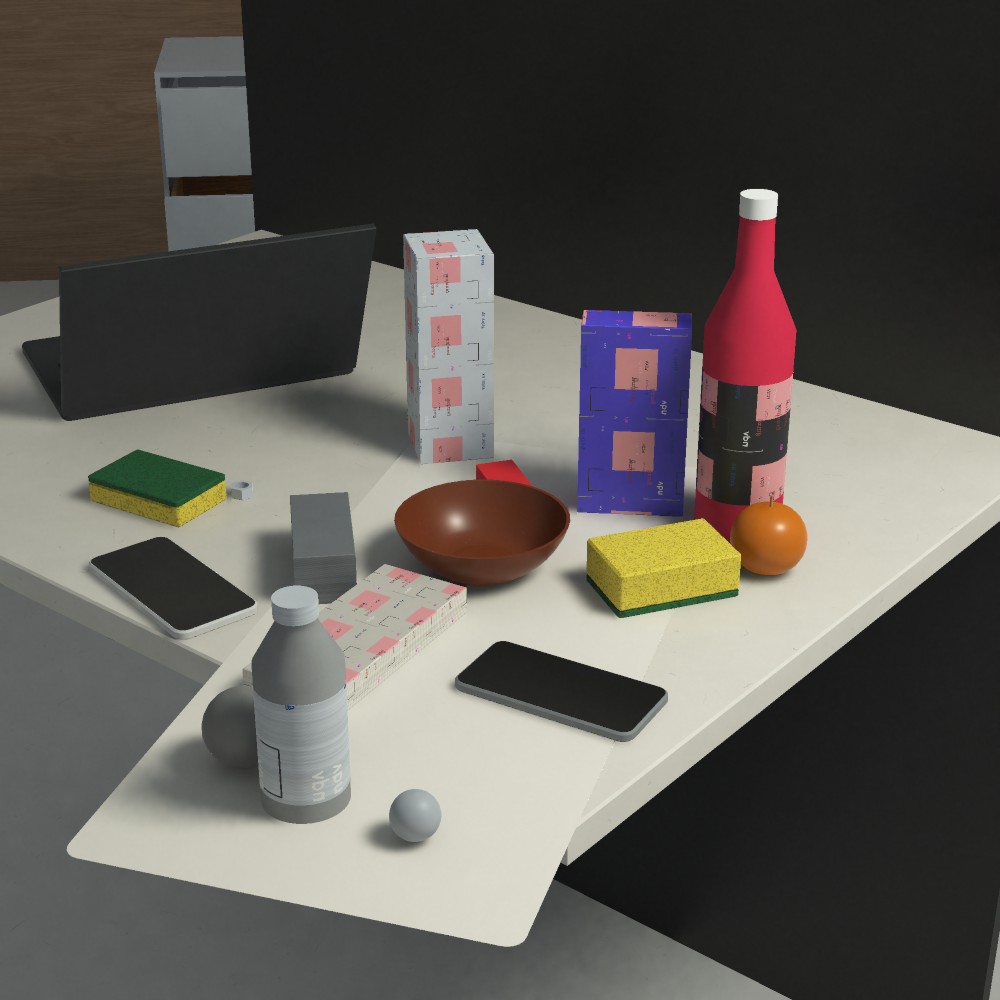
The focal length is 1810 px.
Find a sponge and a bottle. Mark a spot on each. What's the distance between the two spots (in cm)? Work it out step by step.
Sponge: at (662, 567), depth ≈ 143.9 cm
Bottle: at (301, 713), depth ≈ 116.3 cm
Offset in the image plane ≈ 27.0 cm
Depth offset = 143.9 - 116.3 = 27.6 cm
Straight-line distance = sqrt(offset in the image plane^2 + depth offset^2) = sqrt(27.0^2 + 27.6^2) = 38.6 cm
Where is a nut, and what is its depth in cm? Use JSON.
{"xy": [242, 490], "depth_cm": 163.1}
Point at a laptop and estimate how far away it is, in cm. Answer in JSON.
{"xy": [205, 322], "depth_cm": 176.6}
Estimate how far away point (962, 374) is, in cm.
176.3
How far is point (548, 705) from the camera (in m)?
1.31
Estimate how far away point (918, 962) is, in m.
2.06
